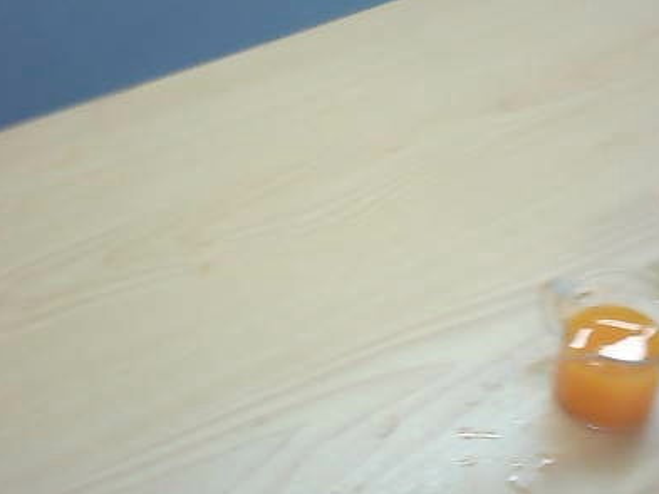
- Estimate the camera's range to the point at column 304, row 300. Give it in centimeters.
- The point at column 304, row 300 sits about 44.4 centimeters away.
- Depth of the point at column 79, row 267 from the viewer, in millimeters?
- Somewhere near 482 millimeters.
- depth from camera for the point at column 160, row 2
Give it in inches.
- It's roughly 58.7 inches from the lens.
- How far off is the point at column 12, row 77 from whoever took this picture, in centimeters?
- It's 142.2 centimeters away.
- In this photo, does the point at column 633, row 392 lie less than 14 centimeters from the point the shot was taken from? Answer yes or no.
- No
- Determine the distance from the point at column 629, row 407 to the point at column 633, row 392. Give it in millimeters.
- Somewhere around 12 millimeters.
